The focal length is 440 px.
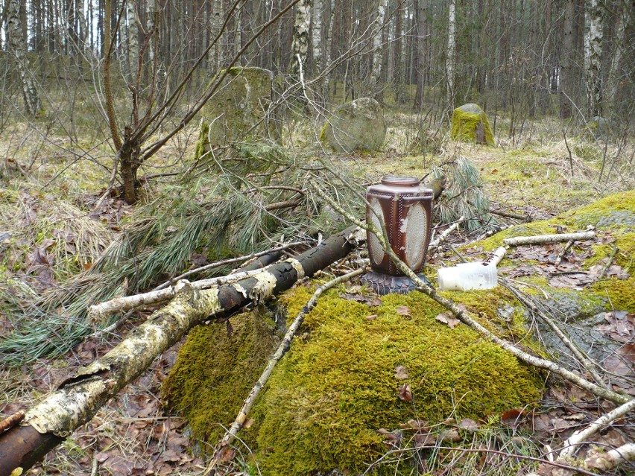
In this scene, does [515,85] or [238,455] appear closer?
[238,455]

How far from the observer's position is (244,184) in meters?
3.94

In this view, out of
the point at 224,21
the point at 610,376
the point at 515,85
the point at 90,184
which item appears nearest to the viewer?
the point at 610,376

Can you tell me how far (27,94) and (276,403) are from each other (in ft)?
32.1

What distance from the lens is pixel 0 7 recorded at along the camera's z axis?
32.4ft

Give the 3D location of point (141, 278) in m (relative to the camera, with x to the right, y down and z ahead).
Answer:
(-1.35, 0.31, 3.41)

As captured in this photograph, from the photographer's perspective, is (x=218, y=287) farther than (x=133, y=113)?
No

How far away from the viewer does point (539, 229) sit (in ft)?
11.6

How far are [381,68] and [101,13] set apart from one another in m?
10.4

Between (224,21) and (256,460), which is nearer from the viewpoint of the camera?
(256,460)

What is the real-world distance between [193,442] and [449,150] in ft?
23.3

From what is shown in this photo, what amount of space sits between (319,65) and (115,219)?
24.2 ft

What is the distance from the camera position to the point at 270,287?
2.50 meters

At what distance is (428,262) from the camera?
3107mm

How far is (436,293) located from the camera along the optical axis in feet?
7.00

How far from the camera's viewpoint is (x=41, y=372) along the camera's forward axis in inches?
118

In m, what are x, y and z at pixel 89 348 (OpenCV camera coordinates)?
(-1.61, 0.79, 3.15)

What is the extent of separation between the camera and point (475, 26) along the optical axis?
57.9 feet

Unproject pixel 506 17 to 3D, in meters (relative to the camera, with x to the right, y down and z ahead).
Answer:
(7.84, -9.16, 18.44)

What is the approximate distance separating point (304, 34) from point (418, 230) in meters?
6.94

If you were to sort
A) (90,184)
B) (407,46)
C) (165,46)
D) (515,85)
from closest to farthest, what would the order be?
1. (90,184)
2. (515,85)
3. (165,46)
4. (407,46)

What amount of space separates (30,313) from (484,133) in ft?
29.3

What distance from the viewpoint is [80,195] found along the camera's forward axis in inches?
198
